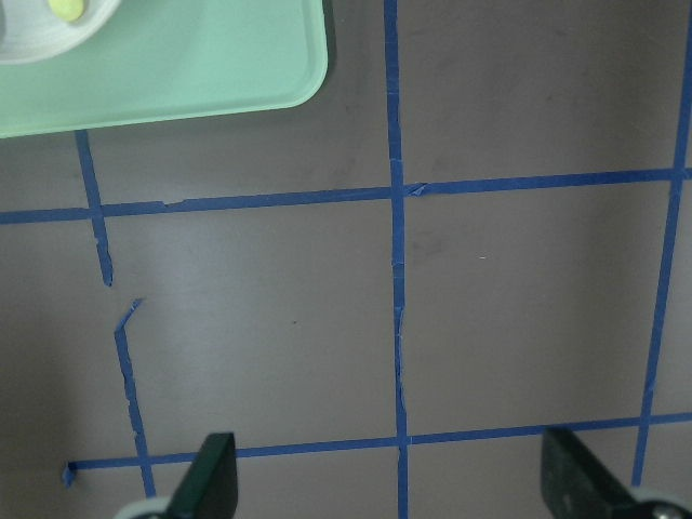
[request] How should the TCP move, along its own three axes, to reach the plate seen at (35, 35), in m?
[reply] left by 0.239, up by 0.199 and forward by 0.217
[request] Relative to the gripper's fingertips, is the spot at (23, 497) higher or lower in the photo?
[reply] lower
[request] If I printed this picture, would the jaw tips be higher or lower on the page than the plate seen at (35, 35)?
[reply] lower
